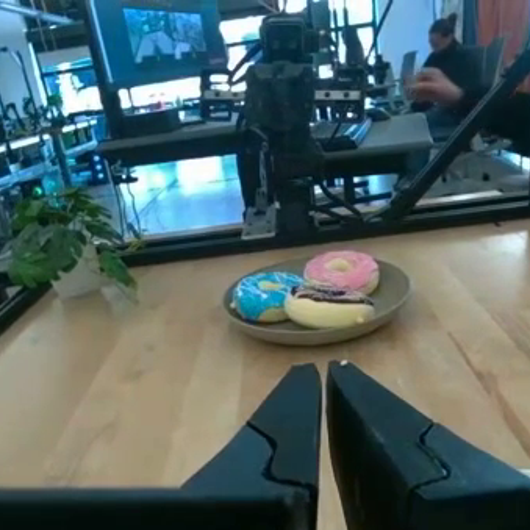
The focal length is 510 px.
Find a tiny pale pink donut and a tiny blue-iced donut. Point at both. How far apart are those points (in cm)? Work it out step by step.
Tiny pale pink donut: pixel (344, 268), depth ≈ 53.0 cm
Tiny blue-iced donut: pixel (260, 291), depth ≈ 50.3 cm
Offset across the image ≈ 9.1 cm
Depth offset = 53.0 - 50.3 = 2.7 cm
Straight-line distance = sqrt(offset across the image^2 + depth offset^2) = sqrt(9.1^2 + 2.7^2) = 9.5 cm
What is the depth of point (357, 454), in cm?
8.1
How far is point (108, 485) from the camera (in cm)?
33.4
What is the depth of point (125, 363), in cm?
48.3
